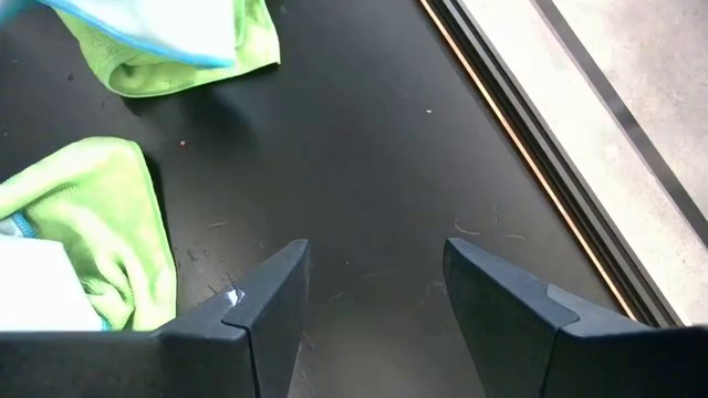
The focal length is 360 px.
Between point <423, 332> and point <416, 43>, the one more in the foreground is point <423, 332>.
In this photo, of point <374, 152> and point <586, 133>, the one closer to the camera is point <374, 152>.
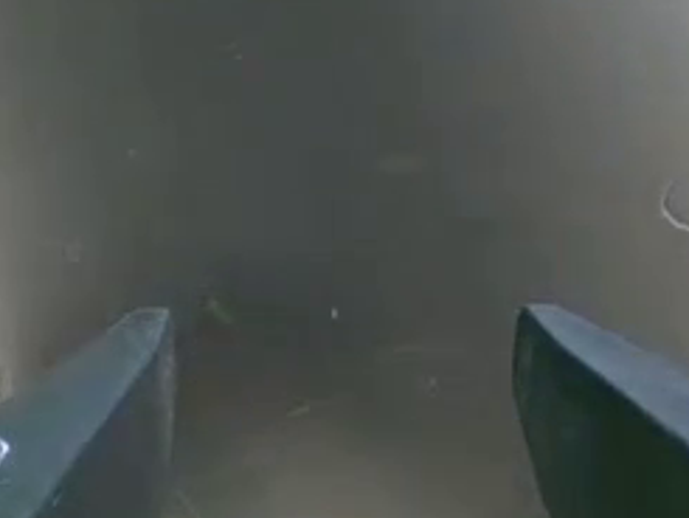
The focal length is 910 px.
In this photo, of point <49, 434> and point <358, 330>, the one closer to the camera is point <49, 434>.
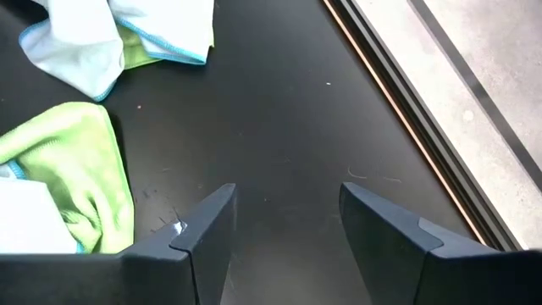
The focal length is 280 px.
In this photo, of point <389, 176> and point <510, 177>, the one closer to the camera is point <389, 176>.
